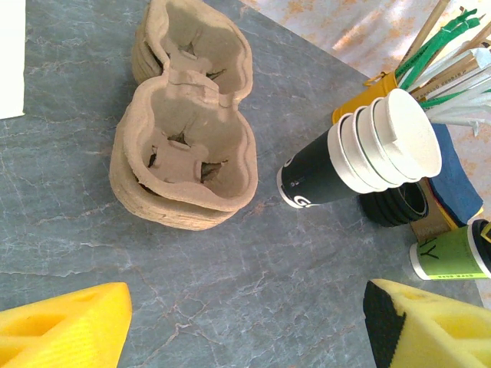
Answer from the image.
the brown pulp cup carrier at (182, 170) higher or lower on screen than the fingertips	higher
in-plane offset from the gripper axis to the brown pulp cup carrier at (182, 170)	0.056 m left, then 0.033 m down
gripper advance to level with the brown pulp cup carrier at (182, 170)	0.177 m
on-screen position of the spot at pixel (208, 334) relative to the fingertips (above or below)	below
